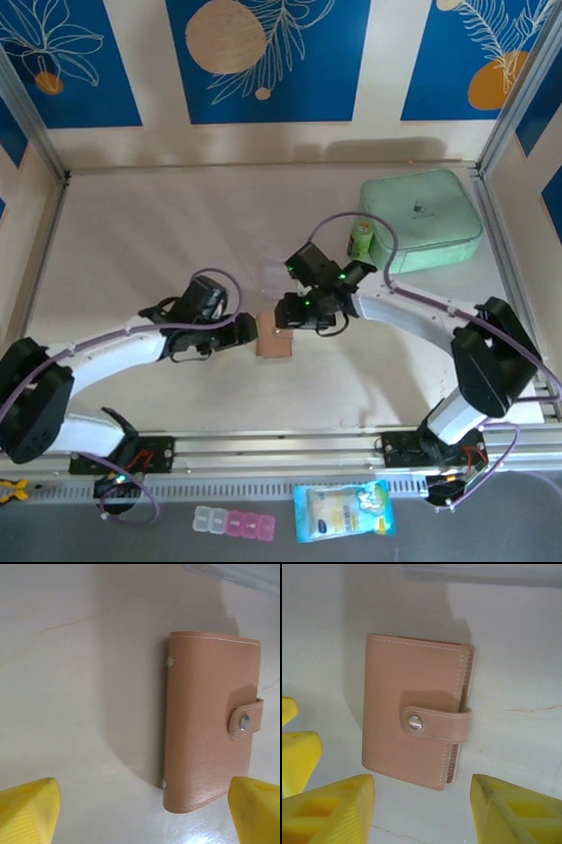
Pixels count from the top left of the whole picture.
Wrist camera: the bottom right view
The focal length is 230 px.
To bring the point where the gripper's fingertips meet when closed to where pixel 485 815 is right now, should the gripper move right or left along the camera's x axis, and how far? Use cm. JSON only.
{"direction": "right", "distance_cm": 2.0}

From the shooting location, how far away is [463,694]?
0.150 m

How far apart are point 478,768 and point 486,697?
53mm

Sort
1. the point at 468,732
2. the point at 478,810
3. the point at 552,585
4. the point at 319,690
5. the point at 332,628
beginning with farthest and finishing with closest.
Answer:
the point at 319,690 → the point at 332,628 → the point at 468,732 → the point at 552,585 → the point at 478,810

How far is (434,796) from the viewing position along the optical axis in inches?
7.40

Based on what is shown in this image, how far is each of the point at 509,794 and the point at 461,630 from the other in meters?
0.109

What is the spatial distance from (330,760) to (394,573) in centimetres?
18.0

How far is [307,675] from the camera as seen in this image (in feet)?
0.707

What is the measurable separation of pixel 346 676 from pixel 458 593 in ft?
0.368

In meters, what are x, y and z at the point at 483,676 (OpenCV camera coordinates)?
(0.040, -0.018, 0.151)

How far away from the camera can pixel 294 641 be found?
8.39 inches

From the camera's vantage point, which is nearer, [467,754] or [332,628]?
[467,754]

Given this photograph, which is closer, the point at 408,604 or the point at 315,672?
the point at 408,604

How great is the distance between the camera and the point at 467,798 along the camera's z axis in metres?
0.176

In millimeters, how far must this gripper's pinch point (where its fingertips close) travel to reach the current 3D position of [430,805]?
110

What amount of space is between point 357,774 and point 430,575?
0.597ft

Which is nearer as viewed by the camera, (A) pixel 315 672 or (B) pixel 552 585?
(B) pixel 552 585

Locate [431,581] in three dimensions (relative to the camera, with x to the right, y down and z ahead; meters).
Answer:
(0.006, -0.081, 0.151)

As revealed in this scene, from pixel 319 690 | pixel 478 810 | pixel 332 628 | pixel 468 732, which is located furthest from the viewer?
pixel 319 690

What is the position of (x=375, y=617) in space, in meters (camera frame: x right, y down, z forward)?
(-0.036, -0.066, 0.173)

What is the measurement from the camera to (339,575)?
178 mm

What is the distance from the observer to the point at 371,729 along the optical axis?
17.3 cm

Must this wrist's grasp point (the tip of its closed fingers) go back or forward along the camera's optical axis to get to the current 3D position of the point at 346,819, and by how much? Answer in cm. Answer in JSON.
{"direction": "back", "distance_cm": 3.2}

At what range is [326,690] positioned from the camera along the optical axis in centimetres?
21.0

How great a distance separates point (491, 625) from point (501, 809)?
0.112m

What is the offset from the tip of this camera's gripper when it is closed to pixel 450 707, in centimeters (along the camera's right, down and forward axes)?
(1.8, -3.2, 5.5)

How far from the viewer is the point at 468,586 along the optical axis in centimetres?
14.2
